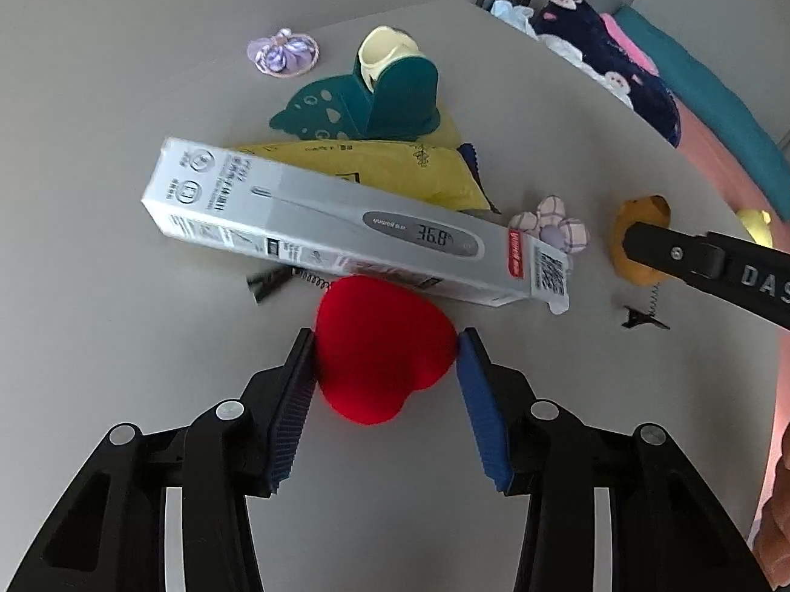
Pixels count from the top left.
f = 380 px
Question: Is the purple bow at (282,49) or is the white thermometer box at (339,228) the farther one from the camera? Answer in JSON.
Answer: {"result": "purple bow"}

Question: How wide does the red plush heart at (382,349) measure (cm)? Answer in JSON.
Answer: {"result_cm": 4.3}

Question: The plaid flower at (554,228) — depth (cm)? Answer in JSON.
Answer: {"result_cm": 16.5}

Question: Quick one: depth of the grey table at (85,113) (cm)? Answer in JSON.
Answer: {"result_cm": 14.7}

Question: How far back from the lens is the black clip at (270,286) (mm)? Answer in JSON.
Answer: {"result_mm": 139}

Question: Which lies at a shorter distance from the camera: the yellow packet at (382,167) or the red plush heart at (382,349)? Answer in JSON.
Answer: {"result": "red plush heart"}

